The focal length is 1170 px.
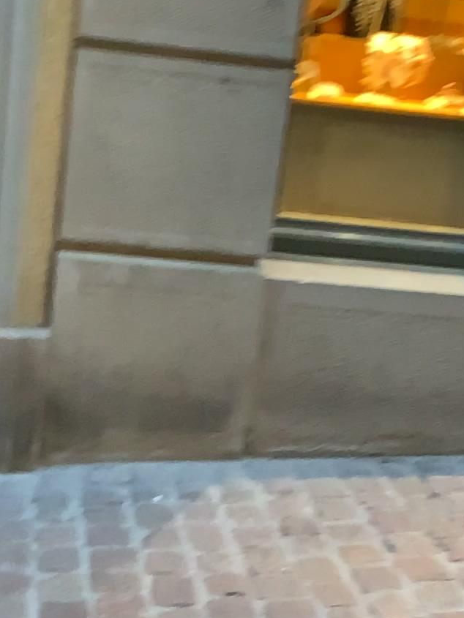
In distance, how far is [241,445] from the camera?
2981mm

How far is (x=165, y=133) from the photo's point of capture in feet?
9.01

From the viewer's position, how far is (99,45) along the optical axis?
8.75ft

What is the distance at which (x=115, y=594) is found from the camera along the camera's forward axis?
2.32 m

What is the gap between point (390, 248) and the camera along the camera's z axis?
309 centimetres

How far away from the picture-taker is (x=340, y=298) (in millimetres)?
2909

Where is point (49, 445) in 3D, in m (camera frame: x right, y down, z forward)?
(-0.45, 0.34, 2.87)

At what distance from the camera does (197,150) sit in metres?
2.77

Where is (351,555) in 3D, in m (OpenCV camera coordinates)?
(0.25, 0.52, 2.52)

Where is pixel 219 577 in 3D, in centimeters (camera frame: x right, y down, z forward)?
(-3, 55, 241)

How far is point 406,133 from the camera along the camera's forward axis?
318 centimetres

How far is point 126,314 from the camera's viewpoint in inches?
112
